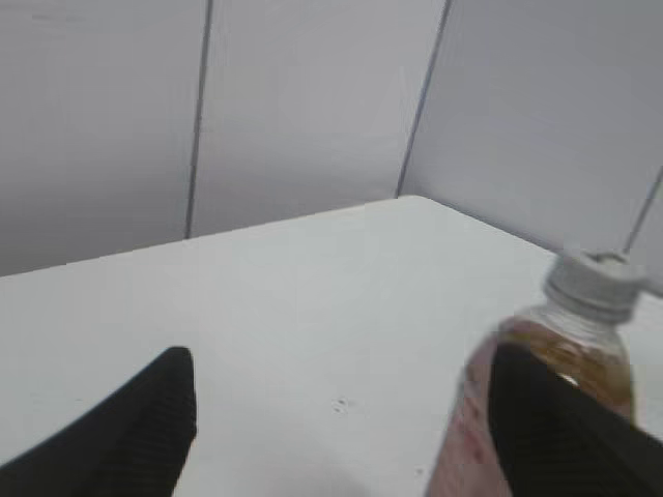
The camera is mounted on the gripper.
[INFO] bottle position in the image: x=471, y=415
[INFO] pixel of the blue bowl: Not visible.
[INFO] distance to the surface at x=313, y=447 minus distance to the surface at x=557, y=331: 154mm.
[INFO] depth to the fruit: No fruit in this image.
